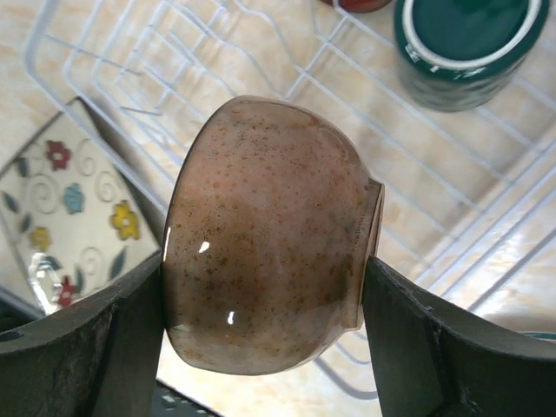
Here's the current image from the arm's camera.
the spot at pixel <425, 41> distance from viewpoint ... 21.9 cm.
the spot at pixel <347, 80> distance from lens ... 34.6 cm.
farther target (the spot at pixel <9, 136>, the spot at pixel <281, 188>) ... The spot at pixel <9, 136>.
